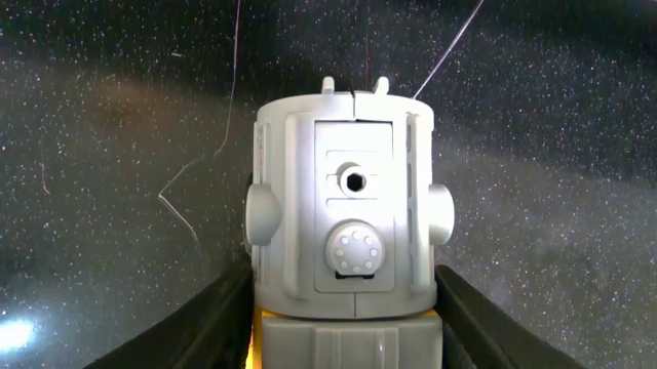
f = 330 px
[request] How much depth separates the surface at (x=178, y=160) from the surface at (x=566, y=229)? Answer in millimeters. Roughly is fine.
[reply] 22
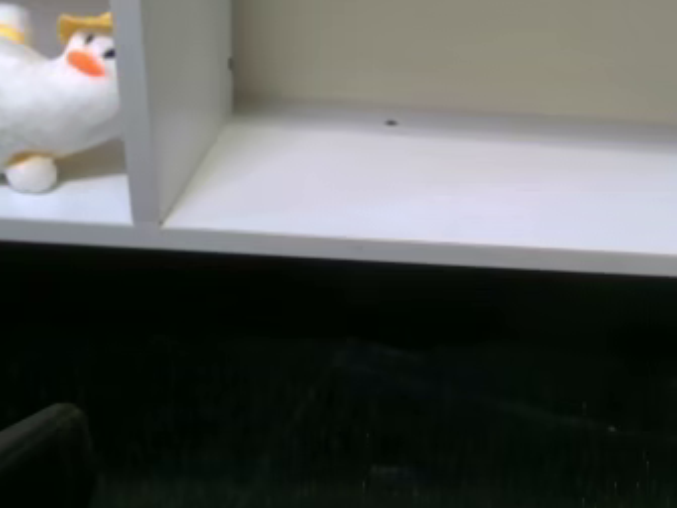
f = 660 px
[request] How much depth separates the surface at (x=59, y=138) from the surface at (x=268, y=335)? Answer in millimeters. Roughly is fine.
[reply] 79
